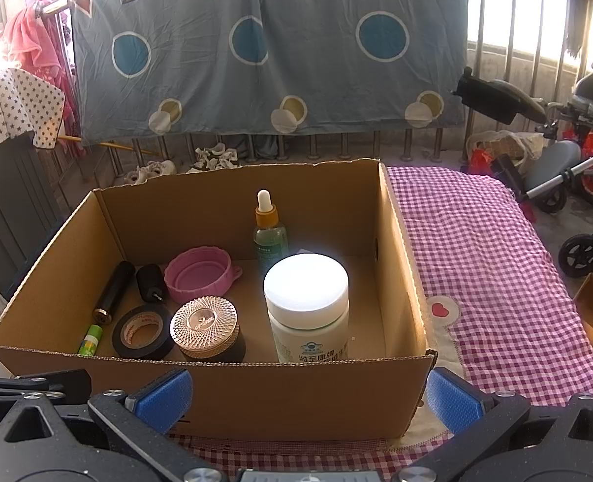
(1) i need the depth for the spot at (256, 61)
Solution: Approx. 132.0 cm
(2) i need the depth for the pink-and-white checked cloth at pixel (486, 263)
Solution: Approx. 35.3 cm
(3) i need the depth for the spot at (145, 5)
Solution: Approx. 117.6 cm
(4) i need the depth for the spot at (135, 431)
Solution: Approx. 6.4 cm
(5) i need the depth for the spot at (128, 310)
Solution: Approx. 34.0 cm
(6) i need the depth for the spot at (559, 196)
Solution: Approx. 112.5 cm
